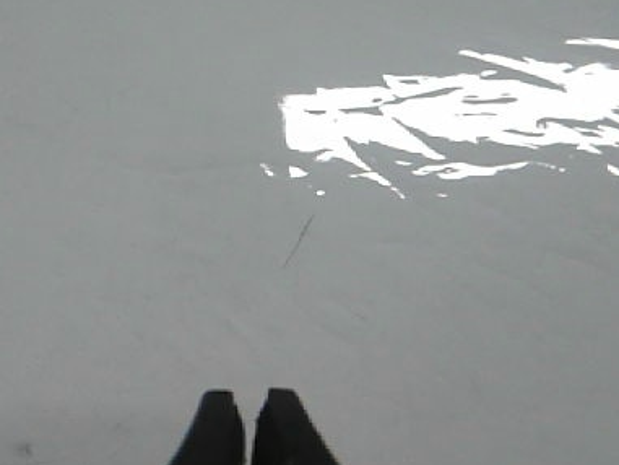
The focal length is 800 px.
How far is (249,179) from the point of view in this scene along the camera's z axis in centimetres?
22.2

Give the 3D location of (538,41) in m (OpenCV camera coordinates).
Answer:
(0.067, -0.056, 0.242)

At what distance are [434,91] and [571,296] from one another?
0.068 meters

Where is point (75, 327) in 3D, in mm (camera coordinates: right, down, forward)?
(-61, 25, 205)

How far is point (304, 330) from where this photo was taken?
0.684 ft

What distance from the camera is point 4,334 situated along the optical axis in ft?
0.668

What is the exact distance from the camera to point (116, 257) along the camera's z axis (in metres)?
0.212

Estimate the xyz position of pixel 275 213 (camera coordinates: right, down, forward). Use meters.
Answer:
(-0.009, -0.005, 0.219)

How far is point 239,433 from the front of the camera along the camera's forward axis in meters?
0.100

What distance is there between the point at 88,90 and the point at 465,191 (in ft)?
0.365

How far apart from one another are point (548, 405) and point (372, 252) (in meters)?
0.057

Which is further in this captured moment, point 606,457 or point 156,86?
point 156,86

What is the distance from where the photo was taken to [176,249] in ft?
0.702

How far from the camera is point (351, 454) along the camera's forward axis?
0.200m

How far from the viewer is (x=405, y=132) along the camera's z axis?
0.230m

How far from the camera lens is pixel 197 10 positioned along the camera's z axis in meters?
0.240

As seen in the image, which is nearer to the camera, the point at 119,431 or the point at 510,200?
the point at 119,431

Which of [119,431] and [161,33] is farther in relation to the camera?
[161,33]

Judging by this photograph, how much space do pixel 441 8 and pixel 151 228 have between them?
0.109 metres

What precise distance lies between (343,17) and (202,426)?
0.170m

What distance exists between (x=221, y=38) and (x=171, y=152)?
0.131ft
